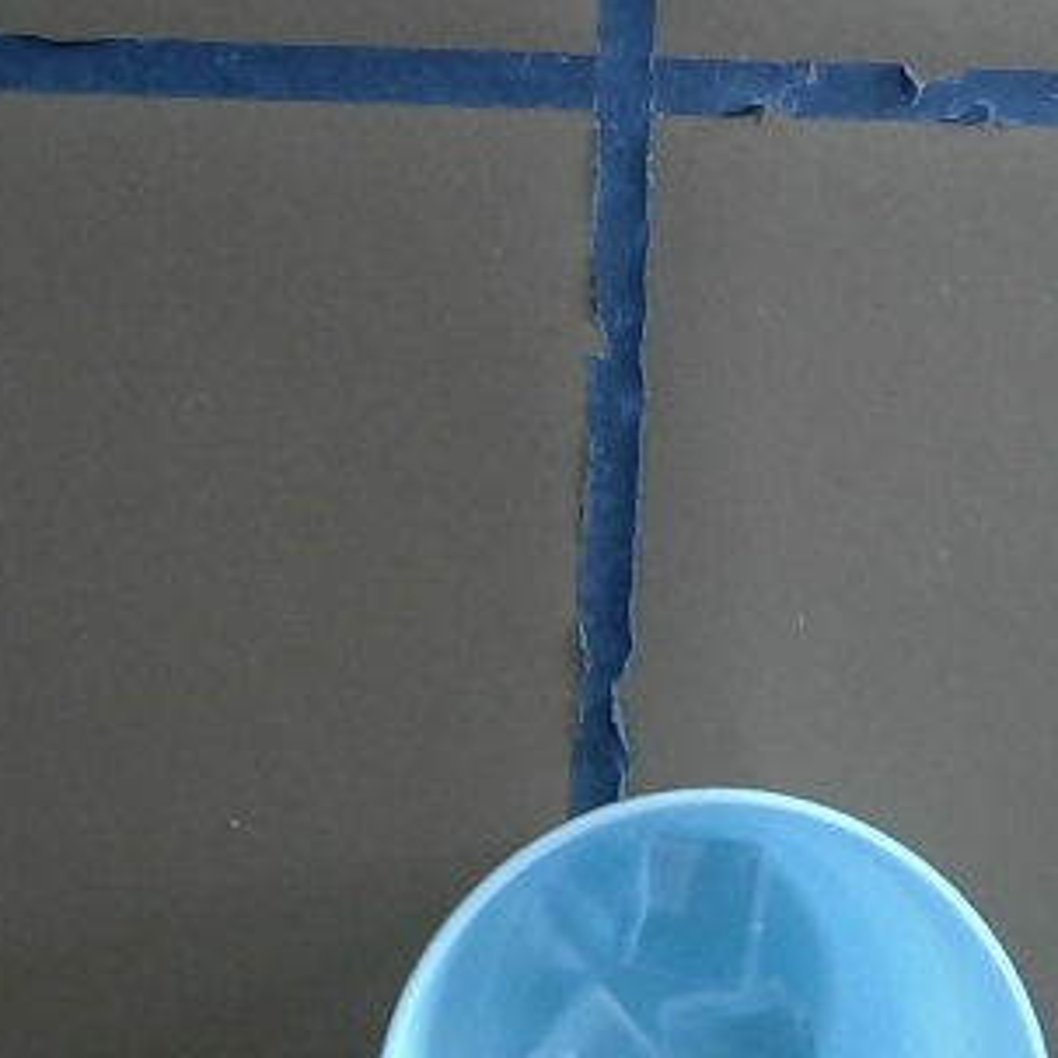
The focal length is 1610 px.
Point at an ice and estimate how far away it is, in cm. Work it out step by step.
Pixel: (700, 920)
Opposite edges: (639, 901), (763, 923)
Span in pixels = sqrt((763 - 639)^2 + (923 - 901)^2) = 126 px
Actual span ≈ 2.0 cm
Depth = focal length * actual span / span in pixels = 1610 * 2.0 / 126 = 25.6 cm
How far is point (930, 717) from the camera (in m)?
0.27
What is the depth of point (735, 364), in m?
0.27
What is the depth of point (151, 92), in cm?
27.4
